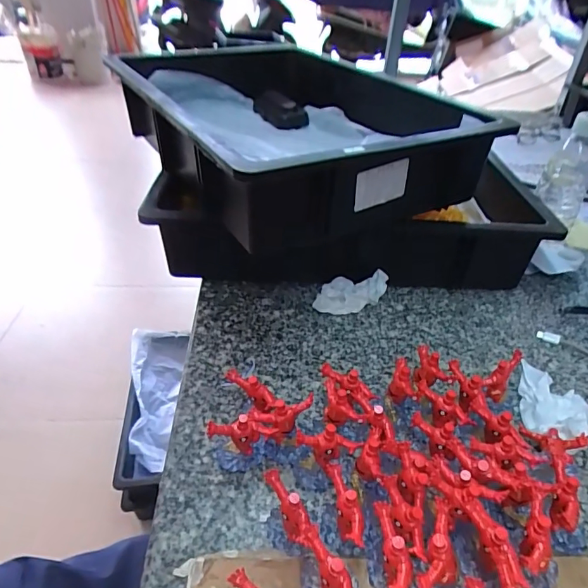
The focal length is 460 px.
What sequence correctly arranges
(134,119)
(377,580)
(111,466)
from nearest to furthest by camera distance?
1. (377,580)
2. (134,119)
3. (111,466)

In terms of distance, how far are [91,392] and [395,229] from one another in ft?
3.614

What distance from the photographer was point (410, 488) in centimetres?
30.4

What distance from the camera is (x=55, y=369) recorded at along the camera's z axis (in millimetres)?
1389

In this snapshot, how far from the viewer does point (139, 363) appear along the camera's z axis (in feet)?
3.776

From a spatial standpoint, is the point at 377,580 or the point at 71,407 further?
the point at 71,407

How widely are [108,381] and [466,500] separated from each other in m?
1.202

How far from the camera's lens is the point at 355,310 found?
501 mm

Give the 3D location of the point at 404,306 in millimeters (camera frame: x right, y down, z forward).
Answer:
(125, 14, 520)

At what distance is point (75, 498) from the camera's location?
110.6cm

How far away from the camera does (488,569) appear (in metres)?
0.287

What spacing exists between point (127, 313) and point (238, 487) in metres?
1.383

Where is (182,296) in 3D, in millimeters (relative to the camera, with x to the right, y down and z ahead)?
(-391, 10, 1616)

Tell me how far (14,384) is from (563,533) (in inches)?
56.32

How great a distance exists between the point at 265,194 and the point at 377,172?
12.4 cm

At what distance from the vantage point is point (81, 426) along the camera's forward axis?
3.812 ft

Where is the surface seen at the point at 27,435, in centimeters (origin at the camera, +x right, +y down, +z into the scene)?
(-67.2, 35.7, 116.0)

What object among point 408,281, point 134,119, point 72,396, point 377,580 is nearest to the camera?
point 377,580

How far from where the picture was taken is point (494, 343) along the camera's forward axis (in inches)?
18.87

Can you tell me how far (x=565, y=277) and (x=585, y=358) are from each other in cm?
14.2

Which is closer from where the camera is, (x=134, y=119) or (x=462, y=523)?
(x=462, y=523)

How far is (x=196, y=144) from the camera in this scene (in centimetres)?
38.2

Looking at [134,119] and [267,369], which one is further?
[134,119]
